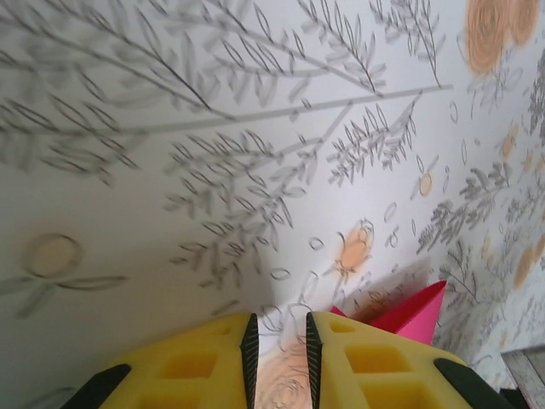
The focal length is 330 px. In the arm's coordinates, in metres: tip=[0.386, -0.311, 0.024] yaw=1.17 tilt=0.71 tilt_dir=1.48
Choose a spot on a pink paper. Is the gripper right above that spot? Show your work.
Pink paper: at (413, 319)
Spot straight below the gripper: (268, 316)
Gap right in the picture ~ 0.064 m
Gap up in the picture ~ -0.022 m
Picture right, in the arm's axes = (cos(yaw), sin(yaw)) = (cos(1.17), sin(1.17)) = (0.390, 0.921)
Picture up, in the arm's axes = (-sin(yaw), cos(yaw)) = (-0.921, 0.390)
Move = gap right * picture right + gap up * picture up = 0.064 * (0.390, 0.921) + (-0.022) * (-0.921, 0.390) = (0.045, 0.050) m
Target = tip + move = (0.386, -0.311) + (0.045, 0.050) = (0.431, -0.261) m
Length of the move = sqrt(0.045**2 + 0.050**2) = 0.067 m
Lined up (within 0.02 m)? 0.067 >= 0.02, so no
